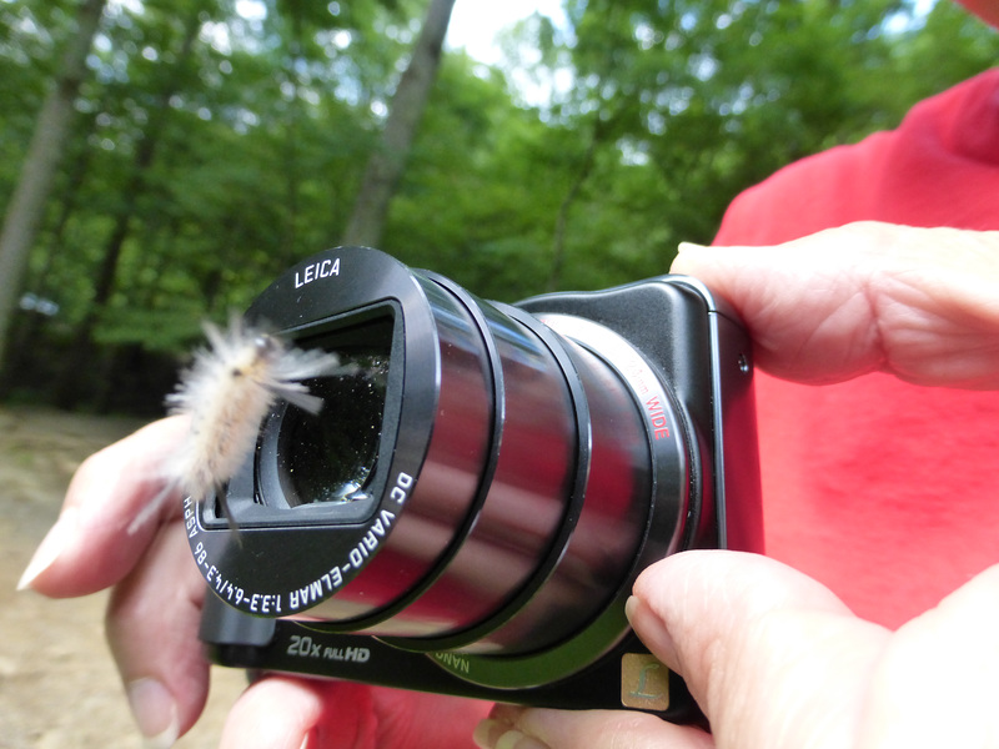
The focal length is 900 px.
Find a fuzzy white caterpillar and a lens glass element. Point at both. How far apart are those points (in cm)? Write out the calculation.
Fuzzy white caterpillar: pixel (234, 405), depth: about 12.5 cm
Lens glass element: pixel (337, 427), depth: about 12.9 cm
Difference across the image: about 1.4 cm
Depth difference = 12.9 - 12.5 = 0.4 cm
Distance = sqrt(difference across the image^2 + depth difference^2) = sqrt(1.4^2 + 0.4^2) = 1.5 cm
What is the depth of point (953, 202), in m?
0.180
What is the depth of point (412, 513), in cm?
10.7
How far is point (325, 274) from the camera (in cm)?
12.9
